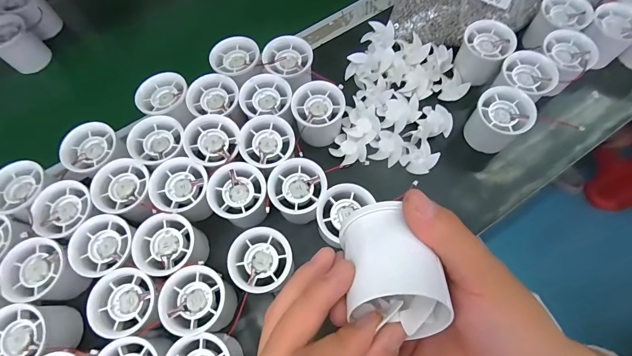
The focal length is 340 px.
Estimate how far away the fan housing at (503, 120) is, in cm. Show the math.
Edges: (466, 142), (529, 96)
True span ≈ 8.5 cm
Span in pixels = √((529 - 466)² + (142 - 96)²) = 78 px
Depth = focal length × true span / span in pixels = 340 × 8.5 / 78 = 37.1 cm
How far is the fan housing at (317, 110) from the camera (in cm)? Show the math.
Edges: (317, 80), (317, 147)
True span ≈ 7.4 cm
Span in pixels = 147 - 80 = 67 px
Depth = focal length × true span / span in pixels = 340 × 7.4 / 67 = 37.6 cm
